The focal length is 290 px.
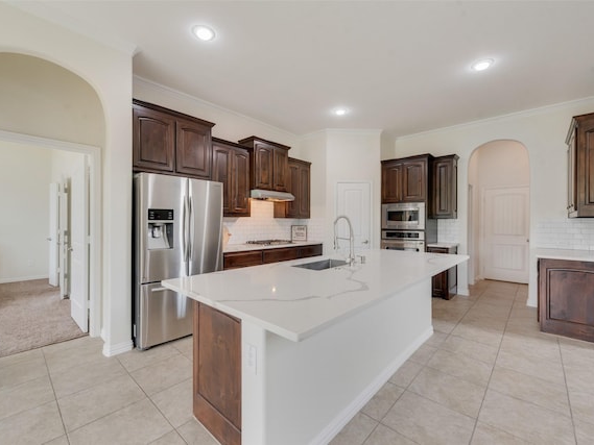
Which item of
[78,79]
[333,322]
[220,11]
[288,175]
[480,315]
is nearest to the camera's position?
[333,322]

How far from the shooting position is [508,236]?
232 inches

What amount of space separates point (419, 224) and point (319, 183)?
1846 millimetres

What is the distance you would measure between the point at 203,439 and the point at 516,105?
522 centimetres

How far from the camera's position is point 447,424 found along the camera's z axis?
1.78 metres

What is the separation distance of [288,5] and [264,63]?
833 mm

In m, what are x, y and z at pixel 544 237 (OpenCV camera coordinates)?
(3.54, 0.21, 4.11)

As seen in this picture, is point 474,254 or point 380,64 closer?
point 380,64

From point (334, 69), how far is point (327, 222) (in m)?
2.67

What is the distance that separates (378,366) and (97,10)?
3.52 meters

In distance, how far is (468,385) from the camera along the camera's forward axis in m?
2.21

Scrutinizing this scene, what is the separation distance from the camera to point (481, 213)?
20.3 ft

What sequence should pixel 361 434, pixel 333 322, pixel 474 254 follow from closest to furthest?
1. pixel 333 322
2. pixel 361 434
3. pixel 474 254

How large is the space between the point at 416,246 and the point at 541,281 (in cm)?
176

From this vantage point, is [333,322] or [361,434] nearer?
[333,322]

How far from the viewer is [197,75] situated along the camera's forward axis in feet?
10.5

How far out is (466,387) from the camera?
7.16ft

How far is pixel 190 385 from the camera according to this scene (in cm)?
219

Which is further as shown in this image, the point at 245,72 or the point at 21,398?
the point at 245,72

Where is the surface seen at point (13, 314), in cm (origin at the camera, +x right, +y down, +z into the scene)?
(-367, 118, 366)

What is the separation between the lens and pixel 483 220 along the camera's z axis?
20.3ft

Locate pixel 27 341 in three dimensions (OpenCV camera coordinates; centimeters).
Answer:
(-275, 121, 290)

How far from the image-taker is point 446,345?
289cm
